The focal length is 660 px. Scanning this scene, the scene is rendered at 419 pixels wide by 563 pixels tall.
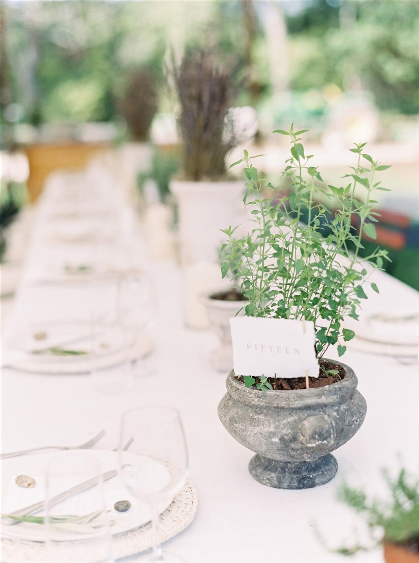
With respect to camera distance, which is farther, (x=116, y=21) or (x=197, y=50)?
(x=116, y=21)

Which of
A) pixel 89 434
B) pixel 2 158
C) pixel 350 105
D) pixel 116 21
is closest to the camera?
pixel 89 434

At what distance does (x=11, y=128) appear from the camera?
25.6ft

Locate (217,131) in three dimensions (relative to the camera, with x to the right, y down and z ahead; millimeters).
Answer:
(23, -450, 1987)

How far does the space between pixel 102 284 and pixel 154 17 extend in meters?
21.2

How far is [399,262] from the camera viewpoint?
2.45 meters

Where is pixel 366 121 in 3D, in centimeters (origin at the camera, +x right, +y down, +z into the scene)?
(415, -421, 1742)

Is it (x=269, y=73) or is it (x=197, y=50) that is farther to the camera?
(x=269, y=73)

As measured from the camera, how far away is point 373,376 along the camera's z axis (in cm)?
124

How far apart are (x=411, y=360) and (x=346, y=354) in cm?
26

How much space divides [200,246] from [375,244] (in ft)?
3.02

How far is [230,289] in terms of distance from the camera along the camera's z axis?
4.25ft

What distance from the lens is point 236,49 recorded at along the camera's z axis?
7.56 feet

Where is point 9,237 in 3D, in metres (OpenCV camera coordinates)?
(-1.21, -0.27, 3.99)

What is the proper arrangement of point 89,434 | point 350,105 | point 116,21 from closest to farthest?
1. point 89,434
2. point 350,105
3. point 116,21

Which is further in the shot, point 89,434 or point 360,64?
point 360,64

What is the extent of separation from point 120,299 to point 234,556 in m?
0.70

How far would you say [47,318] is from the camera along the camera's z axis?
168 centimetres

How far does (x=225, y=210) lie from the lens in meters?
2.01

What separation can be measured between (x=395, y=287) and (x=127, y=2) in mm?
22386

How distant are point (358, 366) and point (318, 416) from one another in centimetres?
54

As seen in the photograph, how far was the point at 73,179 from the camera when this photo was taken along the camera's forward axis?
228 inches

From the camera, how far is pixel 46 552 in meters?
0.68
